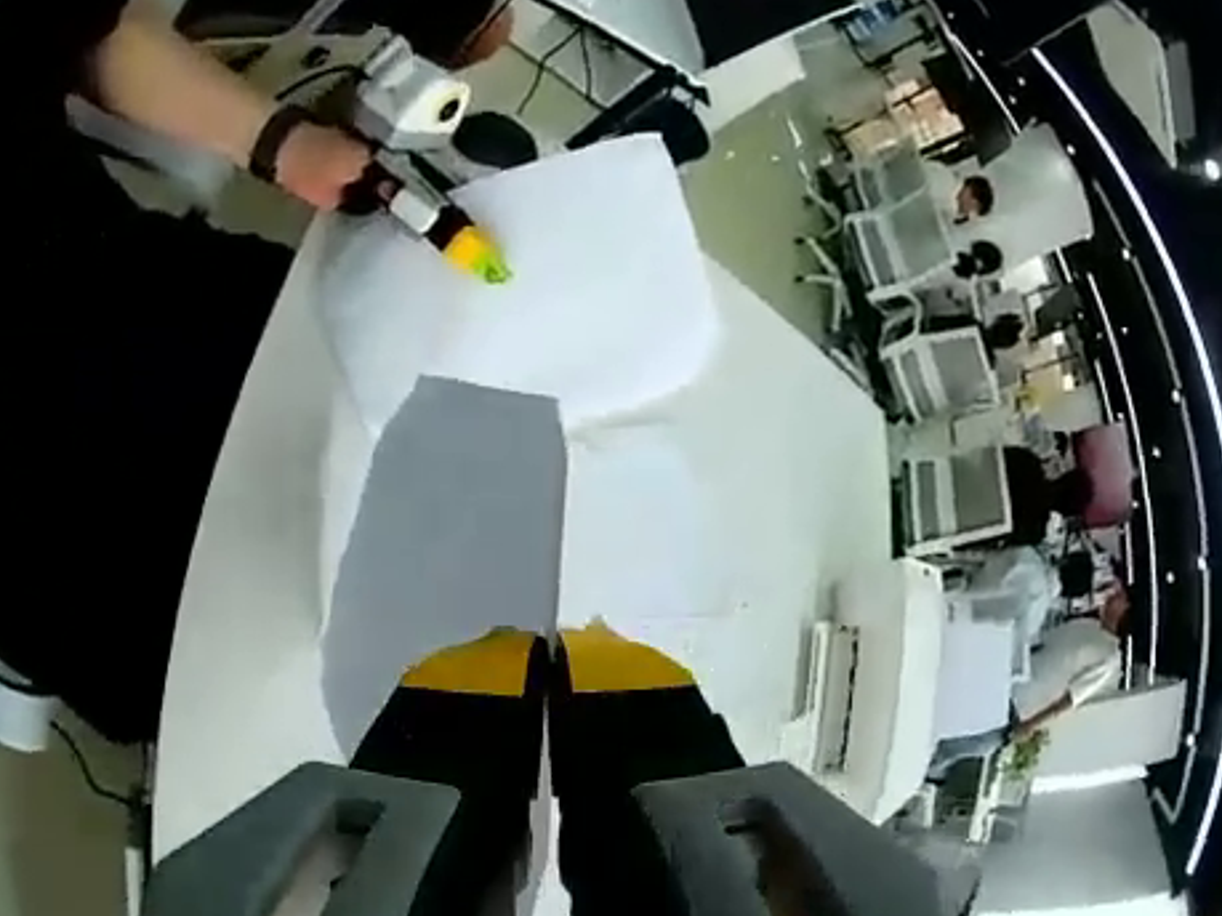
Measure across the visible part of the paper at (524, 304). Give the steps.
Real size ≈ 27.9 cm
Edges: (338, 361), (700, 251)
Size in the image = sqrt((700 - 338)^2 + (361 - 251)^2) = 378 px
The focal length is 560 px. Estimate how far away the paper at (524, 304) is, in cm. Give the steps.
Distance = focal length * real size / size in the image = 560 * 27.9 / 378 = 41.3 cm
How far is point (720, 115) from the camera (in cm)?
190.6
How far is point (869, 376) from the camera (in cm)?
266.0
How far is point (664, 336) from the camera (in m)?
0.380
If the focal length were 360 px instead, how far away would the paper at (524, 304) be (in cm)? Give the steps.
Distance = focal length * real size / size in the image = 360 * 27.9 / 378 = 26.6 cm
